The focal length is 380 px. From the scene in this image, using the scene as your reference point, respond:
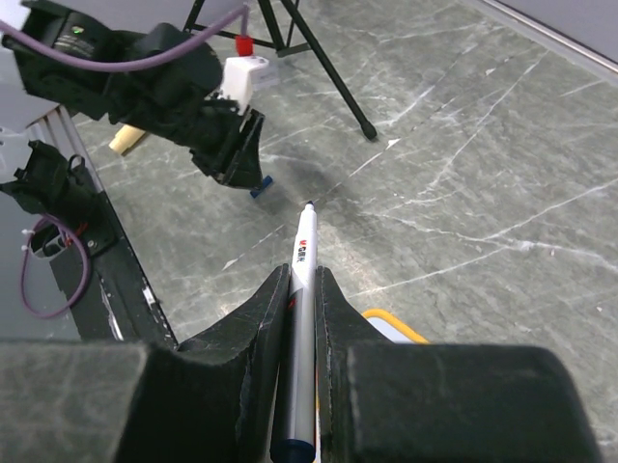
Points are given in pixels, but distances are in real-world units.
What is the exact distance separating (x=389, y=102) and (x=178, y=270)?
0.42 metres

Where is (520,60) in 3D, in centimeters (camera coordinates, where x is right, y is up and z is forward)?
(32.0, 26.4, 58.7)

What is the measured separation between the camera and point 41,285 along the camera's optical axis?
0.60 m

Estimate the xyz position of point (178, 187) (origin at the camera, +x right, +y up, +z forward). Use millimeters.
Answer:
(-228, 69, 626)

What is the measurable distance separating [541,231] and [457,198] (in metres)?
0.11

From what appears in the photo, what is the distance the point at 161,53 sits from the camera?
0.33m

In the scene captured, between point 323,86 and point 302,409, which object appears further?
point 323,86

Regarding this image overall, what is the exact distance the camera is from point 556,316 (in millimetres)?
427

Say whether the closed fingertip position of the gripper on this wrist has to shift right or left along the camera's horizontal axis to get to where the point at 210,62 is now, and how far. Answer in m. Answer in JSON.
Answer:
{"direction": "left", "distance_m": 0.097}

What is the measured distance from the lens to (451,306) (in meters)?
0.46

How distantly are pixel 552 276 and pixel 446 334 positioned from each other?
14.4 centimetres

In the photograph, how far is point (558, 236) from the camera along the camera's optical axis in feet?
1.52

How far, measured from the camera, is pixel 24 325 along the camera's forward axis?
0.57 metres

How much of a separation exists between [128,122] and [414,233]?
36.2 centimetres

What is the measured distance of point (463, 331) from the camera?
0.44 meters

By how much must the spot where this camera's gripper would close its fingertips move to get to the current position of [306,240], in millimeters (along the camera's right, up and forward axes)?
(1, 14, 8)

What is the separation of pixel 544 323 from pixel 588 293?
0.207ft

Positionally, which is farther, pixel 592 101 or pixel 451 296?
pixel 592 101

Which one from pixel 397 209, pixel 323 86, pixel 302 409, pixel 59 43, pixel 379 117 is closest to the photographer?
pixel 302 409

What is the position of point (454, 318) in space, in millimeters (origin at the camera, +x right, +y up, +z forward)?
(164, -106, 450)

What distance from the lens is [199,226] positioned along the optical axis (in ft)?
1.92

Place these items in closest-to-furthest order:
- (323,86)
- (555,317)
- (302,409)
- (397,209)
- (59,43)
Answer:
1. (302,409)
2. (59,43)
3. (555,317)
4. (397,209)
5. (323,86)

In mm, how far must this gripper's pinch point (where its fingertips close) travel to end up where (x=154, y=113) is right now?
312

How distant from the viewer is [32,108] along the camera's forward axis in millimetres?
760

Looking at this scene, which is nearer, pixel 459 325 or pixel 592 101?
pixel 459 325

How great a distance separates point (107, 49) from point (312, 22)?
0.50 metres

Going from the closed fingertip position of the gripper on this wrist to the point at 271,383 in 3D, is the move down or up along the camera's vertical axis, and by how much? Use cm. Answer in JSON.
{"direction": "down", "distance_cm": 2.2}
